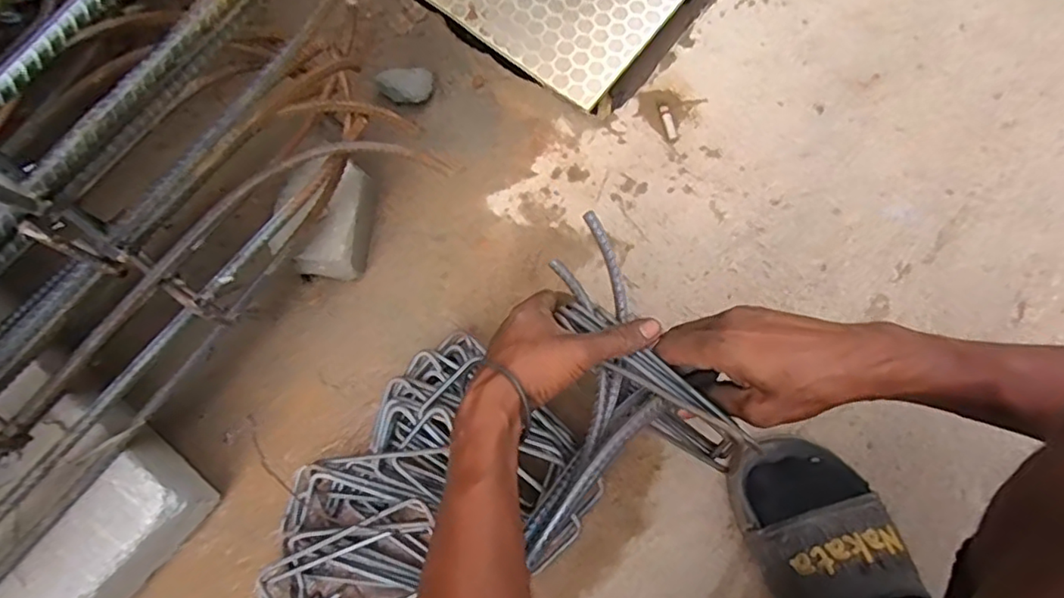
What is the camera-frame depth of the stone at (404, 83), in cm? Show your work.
Edges: (375, 83), (434, 83)
Real span across the view: about 6.0 cm
Apparent span = 434 - 375 = 59 px
Focal length: about 600 px
Depth = focal length * real span / apparent span = 600 * 6.0 / 59 = 61.0 cm
